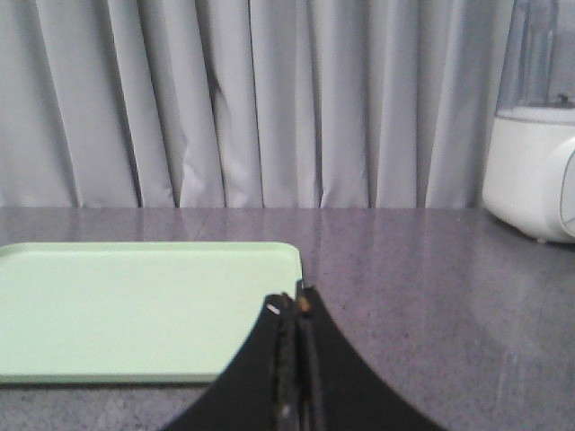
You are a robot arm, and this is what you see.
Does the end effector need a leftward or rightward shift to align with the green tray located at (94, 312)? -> Pretty sure it's left.
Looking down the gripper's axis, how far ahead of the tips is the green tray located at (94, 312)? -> Approximately 0.257 m.
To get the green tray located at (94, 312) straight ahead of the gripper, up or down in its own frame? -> It's down in the gripper's frame.
